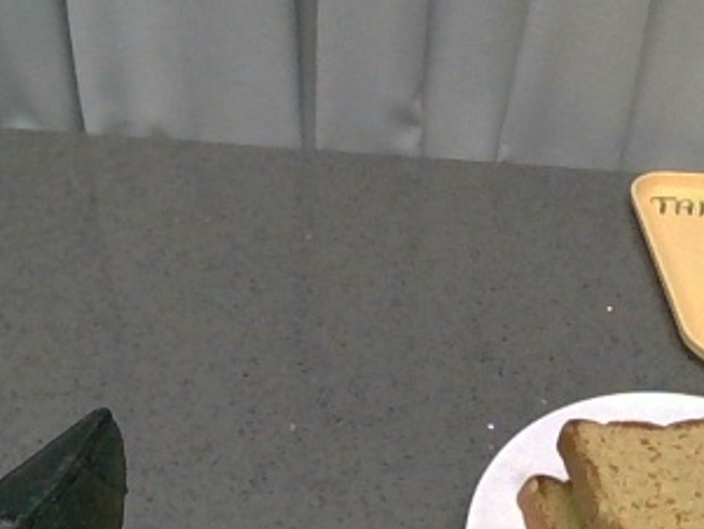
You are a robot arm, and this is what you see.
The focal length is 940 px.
### What's the spatial distance between pixel x=630, y=523 and pixel x=221, y=335?
Options: 11.1 inches | 21.2 inches
11.1 inches

### How far back from the lens is pixel x=221, y=335?
Options: 52.0 inches | 21.4 inches | 33.4 inches
21.4 inches

### Which is the more distant of pixel x=337, y=92 and pixel x=480, y=464?
Options: pixel x=337, y=92 | pixel x=480, y=464
pixel x=337, y=92

### Would pixel x=555, y=527 be more than 30 inches from the camera in this shot?
Options: Yes | No
No

### How far away does pixel x=76, y=31 sit from the point where this was shot?
Options: 10.6 inches | 28.4 inches | 17.4 inches | 46.5 inches
28.4 inches

### Say which is nearer to the lens: pixel x=630, y=523 or pixel x=333, y=228.
Options: pixel x=333, y=228 | pixel x=630, y=523
pixel x=630, y=523

### Any idea how far pixel x=76, y=31 is from pixel x=333, y=228?
Options: 5.3 inches | 10.1 inches | 36.8 inches | 19.3 inches
10.1 inches

### What's the as-the-crow-flies distance from pixel x=555, y=527 to pixel x=480, y=464?
Options: 3.3 inches | 2.1 inches | 5.3 inches
3.3 inches

